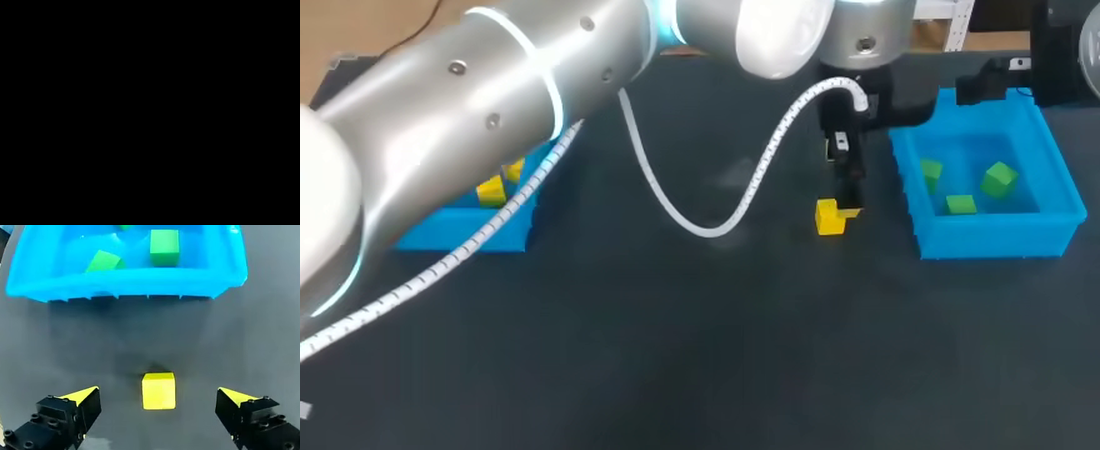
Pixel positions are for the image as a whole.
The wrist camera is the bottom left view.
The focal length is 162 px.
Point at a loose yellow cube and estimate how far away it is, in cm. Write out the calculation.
Pixel: (158, 390)
Edge pixels: (141, 391), (175, 391)
Size in the image = 175 - 141 = 34 px
Physical size ~ 3.1 cm
Distance from the camera = focal length * physical size / size in the image = 162 * 3.1 / 34 = 14.8 cm
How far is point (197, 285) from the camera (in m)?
0.128
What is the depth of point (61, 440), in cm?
5.1
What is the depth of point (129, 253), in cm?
17.5
